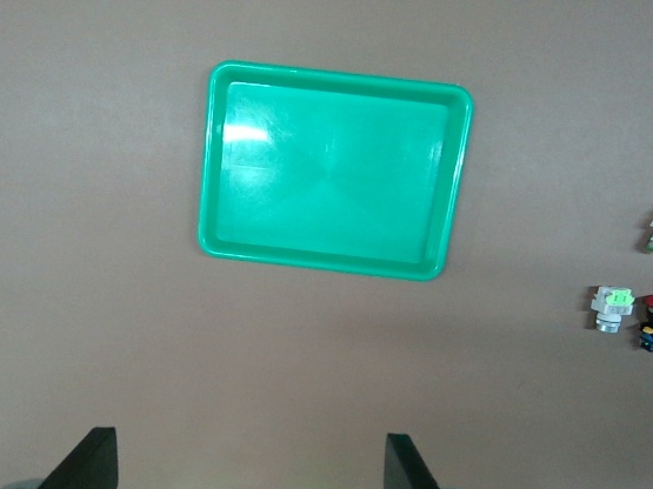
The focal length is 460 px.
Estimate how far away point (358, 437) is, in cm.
70.7
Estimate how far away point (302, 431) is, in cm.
70.8
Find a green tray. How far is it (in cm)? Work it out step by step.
Position in the image: (334, 166)
Endpoints: (203, 157), (459, 185)
Span in pixels = sqrt((459 - 203)**2 + (185 - 157)**2) = 258 px
Actual span ~ 33.8 cm
Distance from the camera = focal length * actual span / span in pixels = 460 * 33.8 / 258 = 60.3 cm
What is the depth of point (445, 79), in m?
0.587
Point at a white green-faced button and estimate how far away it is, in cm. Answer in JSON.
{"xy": [613, 308], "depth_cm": 62.0}
